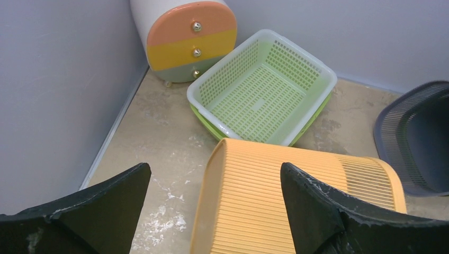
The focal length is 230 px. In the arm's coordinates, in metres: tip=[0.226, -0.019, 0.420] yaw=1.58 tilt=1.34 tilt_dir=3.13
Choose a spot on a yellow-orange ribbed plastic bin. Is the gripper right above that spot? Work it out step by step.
Yellow-orange ribbed plastic bin: pixel (240, 226)
Going straight down, the gripper lands at: (204, 226)
Gap right in the picture ~ 0.047 m
Gap up in the picture ~ -0.017 m
Picture right, in the arm's axes = (cos(yaw), sin(yaw)) = (cos(1.58), sin(1.58)) = (-0.009, 1.000)
Picture up, in the arm's axes = (-sin(yaw), cos(yaw)) = (-1.000, -0.009)
Move = gap right * picture right + gap up * picture up = 0.047 * (-0.009, 1.000) + (-0.017) * (-1.000, -0.009) = (0.017, 0.047) m
New position = tip + move = (0.226, -0.019) + (0.017, 0.047) = (0.243, 0.028) m
Distance to move = sqrt(0.017**2 + 0.047**2) = 0.050 m
Lined up (within 0.02 m)? 0.050 >= 0.02, so no
